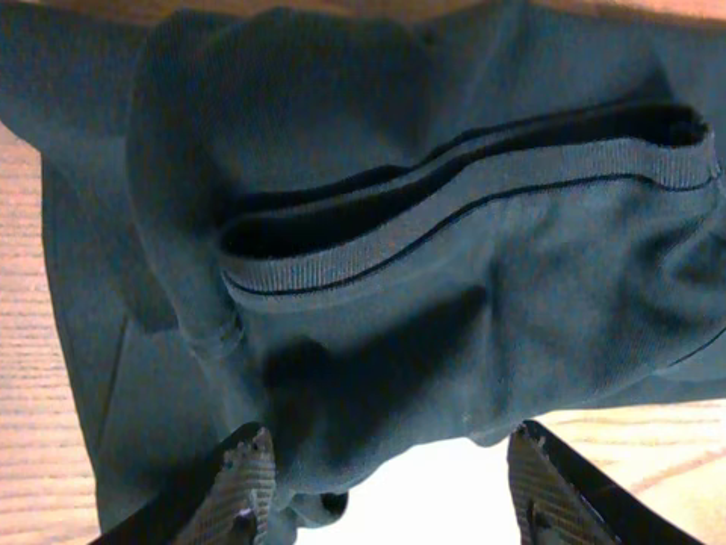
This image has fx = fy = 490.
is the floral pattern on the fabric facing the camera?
There's no floral pattern, the fabric is plain.
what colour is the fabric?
Dark blue-grey
Tell me the distance from the viewpoint to the point at [62, 200]. Measure in centimetres.
Approx. 15.2 cm
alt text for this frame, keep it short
Crumpled garment on a wooden surface
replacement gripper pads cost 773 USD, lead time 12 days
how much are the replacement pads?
773 USD
The point at [144, 32] or the point at [475, 283], farther from camera?
The point at [475, 283]
What's the camera depth reading for the point at [198, 202]? Measure in centimetres.
Approx. 13.8 cm
